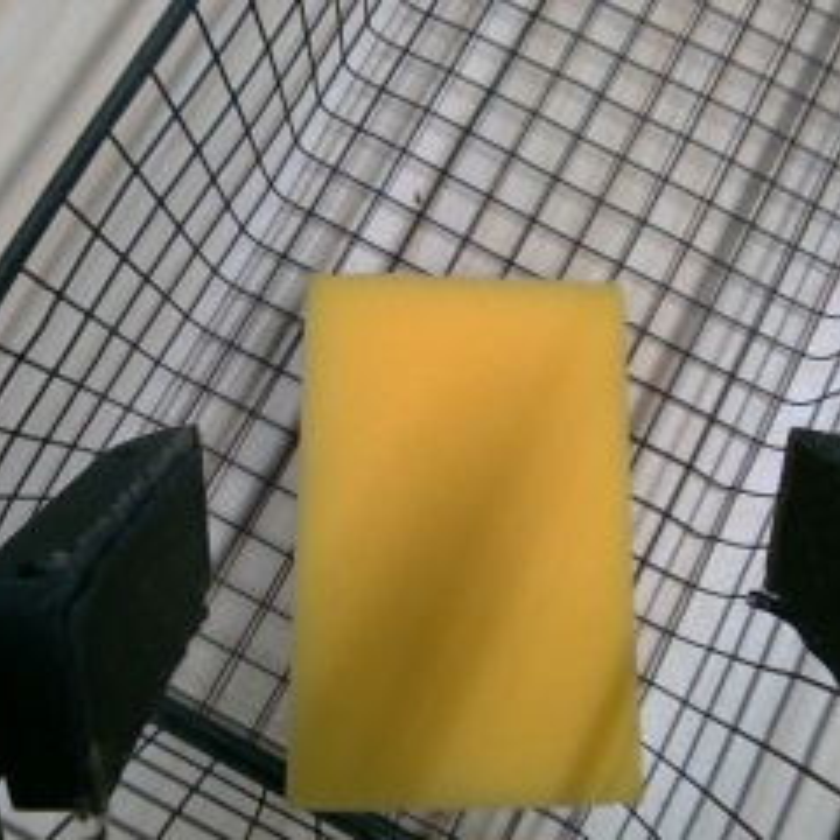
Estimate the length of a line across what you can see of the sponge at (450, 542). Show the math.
Actual size ≈ 6.5 cm
Edges: (299, 542), (628, 542)
Apparent size = 628 − 299 = 329 px
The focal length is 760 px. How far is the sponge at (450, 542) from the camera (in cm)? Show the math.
Depth = focal length × actual size / apparent size = 760 × 6.5 / 329 = 15.0 cm
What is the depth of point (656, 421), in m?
0.191
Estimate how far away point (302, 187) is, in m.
0.196
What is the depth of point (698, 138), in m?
0.202
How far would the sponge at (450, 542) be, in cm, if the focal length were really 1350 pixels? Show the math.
Depth = focal length × actual size / apparent size = 1350 × 6.5 / 329 = 26.7 cm
